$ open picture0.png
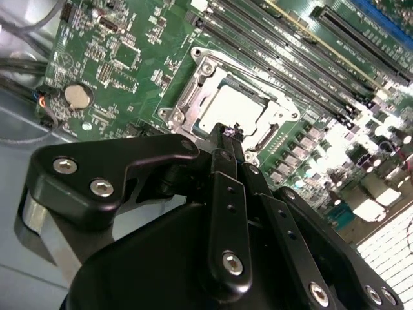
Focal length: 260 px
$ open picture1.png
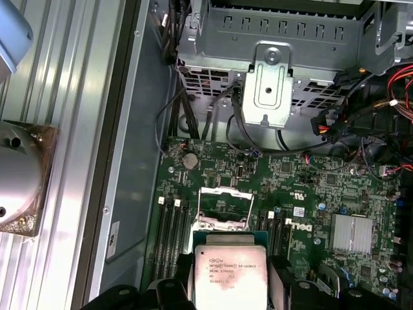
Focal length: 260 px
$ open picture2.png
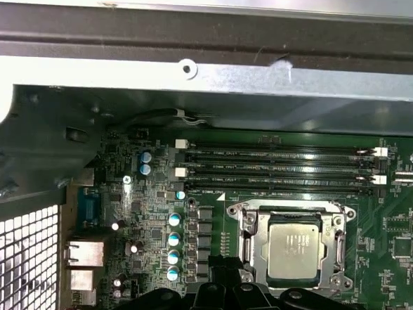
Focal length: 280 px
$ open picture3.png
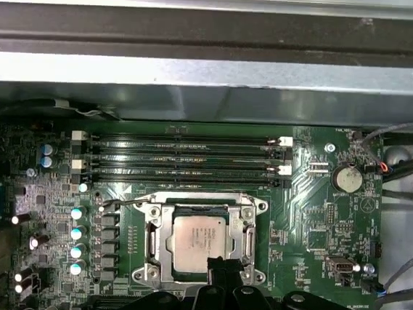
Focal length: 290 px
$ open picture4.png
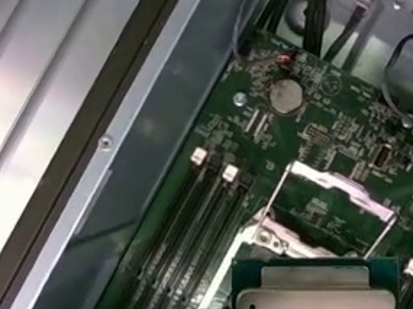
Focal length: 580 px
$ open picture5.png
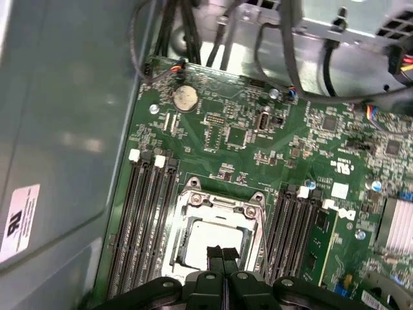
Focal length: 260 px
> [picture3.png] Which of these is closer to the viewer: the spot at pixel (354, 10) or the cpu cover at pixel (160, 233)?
cpu cover at pixel (160, 233)
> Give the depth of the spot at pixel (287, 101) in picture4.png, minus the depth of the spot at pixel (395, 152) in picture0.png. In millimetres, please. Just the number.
109
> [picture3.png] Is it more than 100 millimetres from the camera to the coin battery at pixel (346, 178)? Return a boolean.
true
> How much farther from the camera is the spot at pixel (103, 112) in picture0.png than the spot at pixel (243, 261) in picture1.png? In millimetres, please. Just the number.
72
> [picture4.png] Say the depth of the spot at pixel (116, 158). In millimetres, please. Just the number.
206
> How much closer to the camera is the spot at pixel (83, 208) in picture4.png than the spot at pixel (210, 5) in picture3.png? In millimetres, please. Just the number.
42
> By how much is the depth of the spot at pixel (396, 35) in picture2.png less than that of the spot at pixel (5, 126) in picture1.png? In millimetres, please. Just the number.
275
